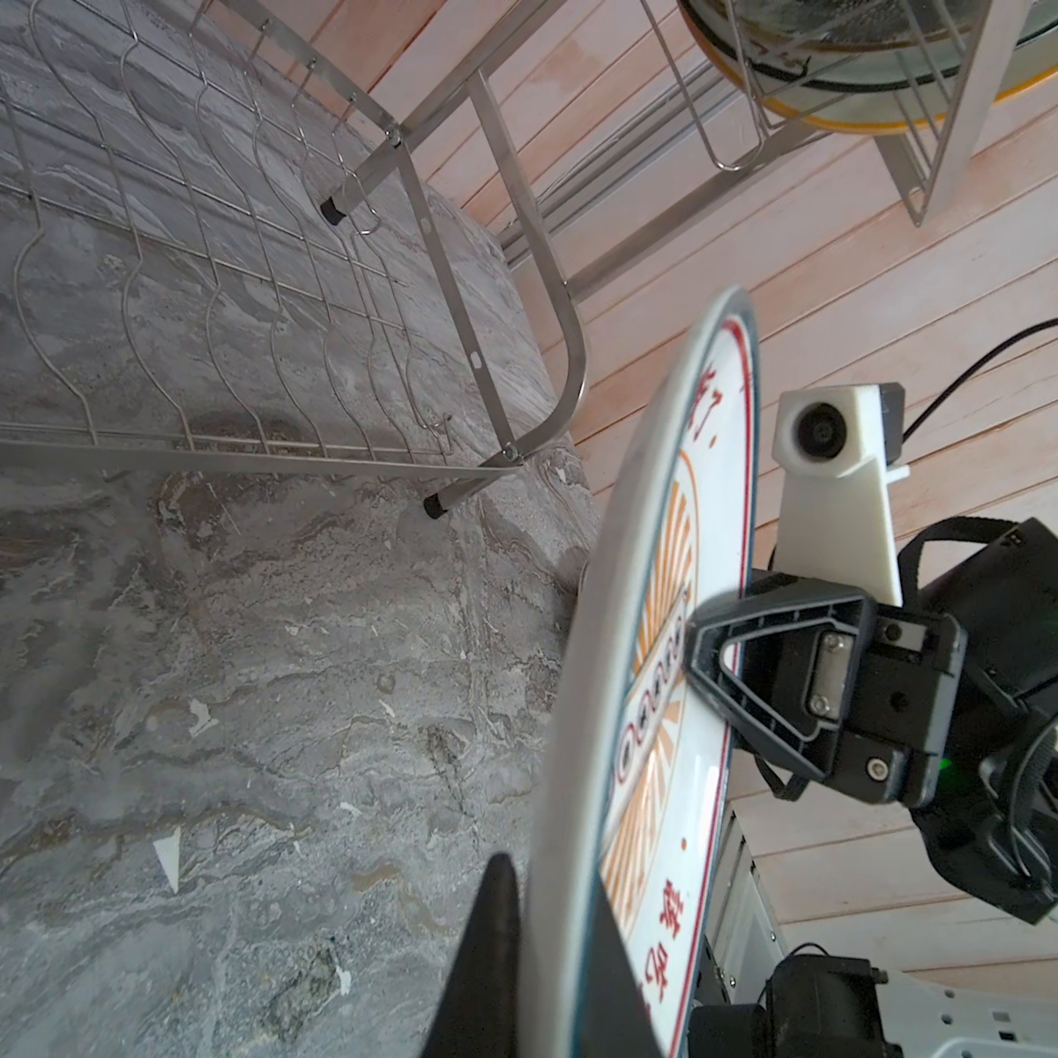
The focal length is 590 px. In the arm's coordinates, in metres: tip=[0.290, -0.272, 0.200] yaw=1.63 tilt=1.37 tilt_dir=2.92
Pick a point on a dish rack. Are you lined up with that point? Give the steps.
Dish rack: pixel (93, 258)
Going straight down, the gripper lands at: (47, 995)
Offset right in the image ≈ -0.116 m (as if seen from straight overhead; perspective puts the point's pixel right of the landing spot)
Offset up in the image ≈ 0.244 m
Image right, in the arm's axes = (cos(yaw), sin(yaw)) = (cos(1.63), sin(1.63)) = (-0.059, 0.998)
Image up, in the arm's axes = (-sin(yaw), cos(yaw)) = (-0.998, -0.059)
Move = offset right × image right + offset up × image up = -0.116 × (-0.059, 0.998) + 0.244 × (-0.998, -0.059) = (-0.237, -0.130) m
Goal = tip + move = (0.290, -0.272) + (-0.237, -0.130) = (0.053, -0.402) m
Length of the move = √((-0.237)² + (-0.130)²) = 0.270 m
Lined up (within 0.02 m)? 0.270 ≥ 0.02, so no
